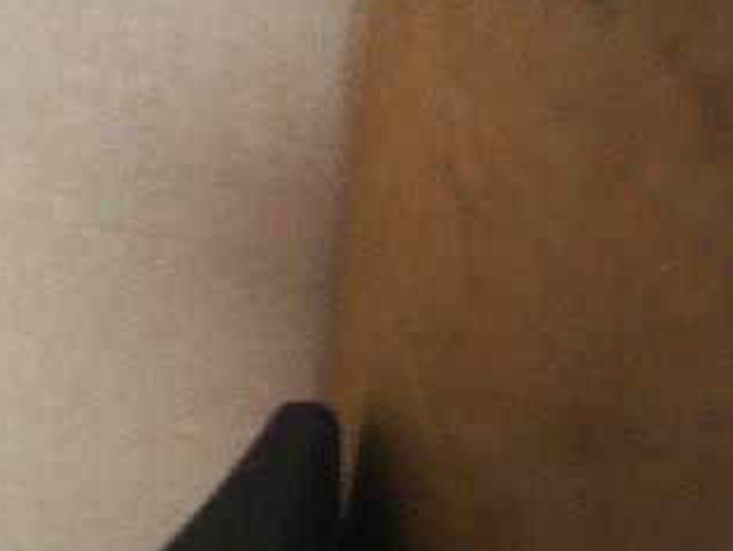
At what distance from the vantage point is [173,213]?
0.154m

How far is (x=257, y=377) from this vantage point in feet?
0.532

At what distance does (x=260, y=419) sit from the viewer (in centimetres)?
16.5

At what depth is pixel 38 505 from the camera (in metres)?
0.175

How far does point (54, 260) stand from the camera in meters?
0.158

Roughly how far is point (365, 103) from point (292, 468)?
0.056 m

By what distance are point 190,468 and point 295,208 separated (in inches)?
1.69

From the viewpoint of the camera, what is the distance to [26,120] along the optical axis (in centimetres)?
15.0

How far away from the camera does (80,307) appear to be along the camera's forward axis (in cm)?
16.1

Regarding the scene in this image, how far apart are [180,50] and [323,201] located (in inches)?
1.04

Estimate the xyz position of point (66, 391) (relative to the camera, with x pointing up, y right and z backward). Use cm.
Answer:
(-1.6, -4.2, -16.7)

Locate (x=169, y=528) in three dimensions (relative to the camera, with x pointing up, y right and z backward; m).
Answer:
(-0.036, -0.028, -0.173)

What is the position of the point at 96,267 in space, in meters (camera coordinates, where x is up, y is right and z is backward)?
(0.001, -0.036, -0.158)

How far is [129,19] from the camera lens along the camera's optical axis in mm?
144

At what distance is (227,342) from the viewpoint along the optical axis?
0.527 feet
